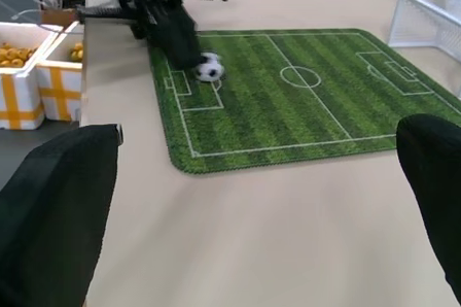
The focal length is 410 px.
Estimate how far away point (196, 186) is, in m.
0.220
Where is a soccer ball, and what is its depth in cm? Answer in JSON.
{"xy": [210, 71], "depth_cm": 31.4}
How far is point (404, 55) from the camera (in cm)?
40.1
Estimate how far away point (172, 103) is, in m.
0.285
